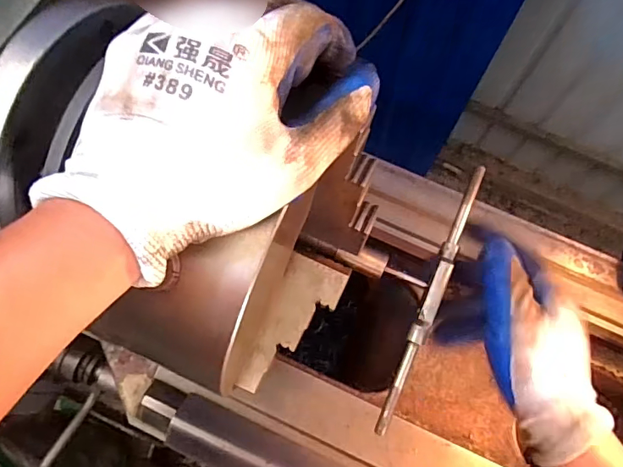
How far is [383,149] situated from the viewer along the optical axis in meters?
1.451

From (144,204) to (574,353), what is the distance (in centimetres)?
26.8

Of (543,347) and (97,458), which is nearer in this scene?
(543,347)

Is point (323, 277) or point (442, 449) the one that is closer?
point (323, 277)

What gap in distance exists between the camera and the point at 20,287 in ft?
0.559

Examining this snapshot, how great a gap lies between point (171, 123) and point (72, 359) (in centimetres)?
51.0

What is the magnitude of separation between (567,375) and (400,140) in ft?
3.925

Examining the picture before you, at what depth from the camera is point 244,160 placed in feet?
0.606

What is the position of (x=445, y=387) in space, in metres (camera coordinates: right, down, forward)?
(0.163, 0.187, 0.577)

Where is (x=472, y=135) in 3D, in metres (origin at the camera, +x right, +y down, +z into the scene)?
(0.522, -0.316, 1.538)

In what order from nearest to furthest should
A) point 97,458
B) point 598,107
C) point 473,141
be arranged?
point 97,458, point 598,107, point 473,141

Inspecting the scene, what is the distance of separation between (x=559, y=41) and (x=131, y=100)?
124.1 cm

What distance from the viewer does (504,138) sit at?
1.521 m

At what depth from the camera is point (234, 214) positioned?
196 mm

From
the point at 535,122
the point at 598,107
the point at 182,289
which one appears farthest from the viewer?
the point at 535,122

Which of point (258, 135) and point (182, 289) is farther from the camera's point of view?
point (182, 289)

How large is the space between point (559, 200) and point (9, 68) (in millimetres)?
1638

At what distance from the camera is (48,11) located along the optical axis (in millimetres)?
272

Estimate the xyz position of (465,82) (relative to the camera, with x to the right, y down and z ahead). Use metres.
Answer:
(0.384, -0.376, 1.182)

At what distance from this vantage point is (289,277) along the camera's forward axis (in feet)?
1.077

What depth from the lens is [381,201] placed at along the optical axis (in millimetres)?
595

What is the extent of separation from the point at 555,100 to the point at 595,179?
32.2cm

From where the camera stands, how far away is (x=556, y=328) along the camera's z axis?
290 millimetres
